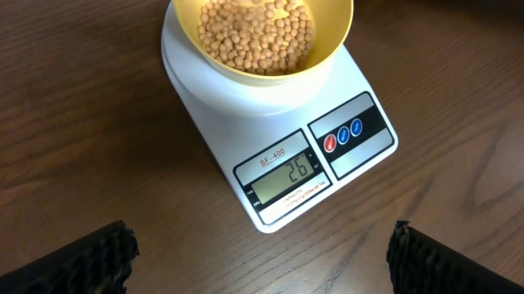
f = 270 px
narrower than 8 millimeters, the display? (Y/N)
N
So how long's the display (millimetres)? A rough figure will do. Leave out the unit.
51
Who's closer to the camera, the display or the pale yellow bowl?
pale yellow bowl
